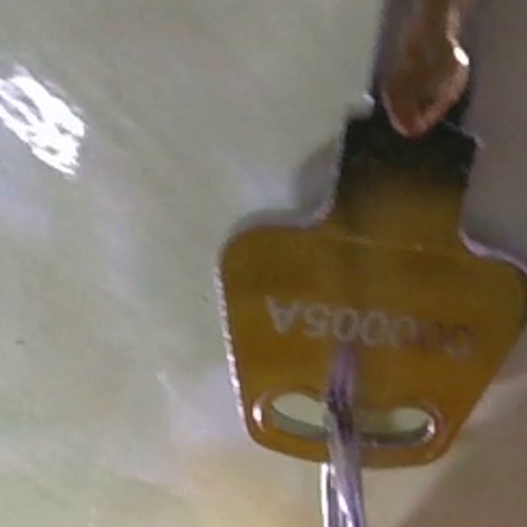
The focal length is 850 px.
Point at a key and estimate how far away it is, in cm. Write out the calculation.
Pixel: (381, 277)
Endpoints: (223, 318), (520, 266)
Size in pixels = √((520 − 223)² + (318 − 266)²) = 302 px
Physical size ≈ 2.4 cm
Depth = focal length × physical size / size in pixels = 850 × 2.4 / 302 = 6.8 cm
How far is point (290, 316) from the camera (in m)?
0.068
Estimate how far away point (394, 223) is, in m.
0.063
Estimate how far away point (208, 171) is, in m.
0.063
